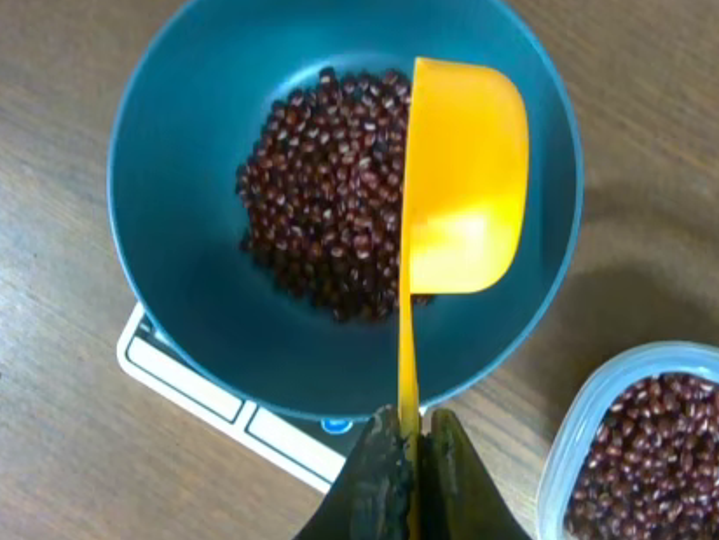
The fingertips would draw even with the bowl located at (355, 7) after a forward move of 175 millimeters.
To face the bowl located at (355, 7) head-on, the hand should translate 29 millimeters left and 57 millimeters up.
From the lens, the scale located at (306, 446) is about 285 millimeters away.
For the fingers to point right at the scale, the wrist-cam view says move down.
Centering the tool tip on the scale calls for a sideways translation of 60 millimeters left.
